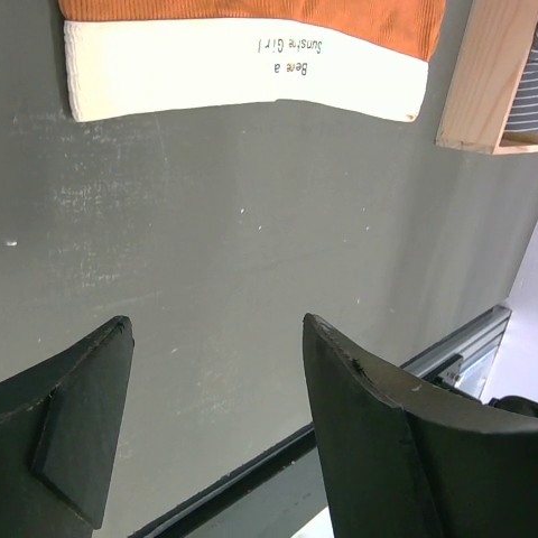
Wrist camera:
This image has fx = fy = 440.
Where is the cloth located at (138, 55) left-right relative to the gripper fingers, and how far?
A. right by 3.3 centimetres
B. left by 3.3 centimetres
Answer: B.
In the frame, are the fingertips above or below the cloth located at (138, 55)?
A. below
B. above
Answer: A.
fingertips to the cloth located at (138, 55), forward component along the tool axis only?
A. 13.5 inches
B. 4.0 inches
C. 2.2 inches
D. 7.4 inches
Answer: B.
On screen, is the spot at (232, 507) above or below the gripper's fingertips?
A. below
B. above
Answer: A.
